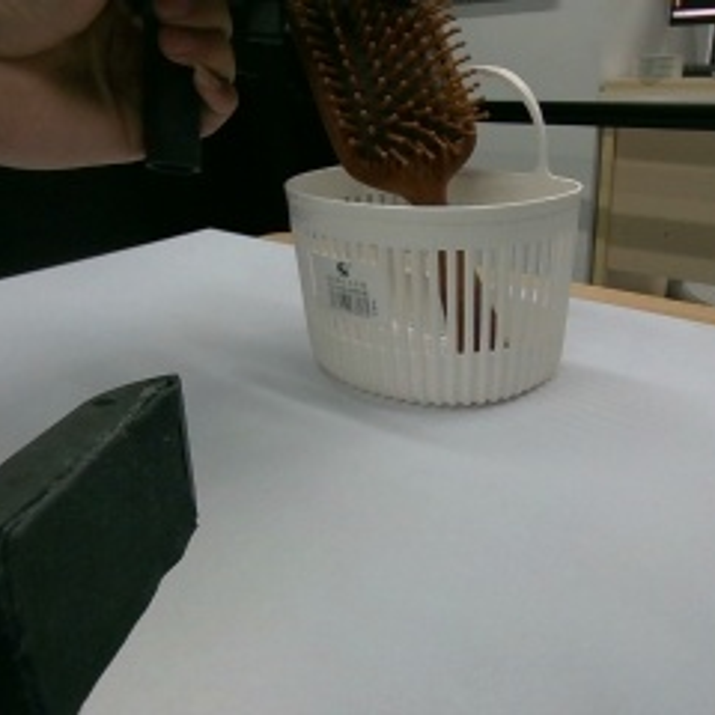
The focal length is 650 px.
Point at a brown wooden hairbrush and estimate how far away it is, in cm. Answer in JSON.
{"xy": [388, 75], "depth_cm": 32.4}
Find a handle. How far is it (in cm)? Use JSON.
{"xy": [171, 102], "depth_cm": 28.3}
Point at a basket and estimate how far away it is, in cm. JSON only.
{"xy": [436, 281], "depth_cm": 29.4}
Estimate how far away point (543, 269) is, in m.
0.311
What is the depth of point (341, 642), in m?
0.193
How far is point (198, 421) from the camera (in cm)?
32.0
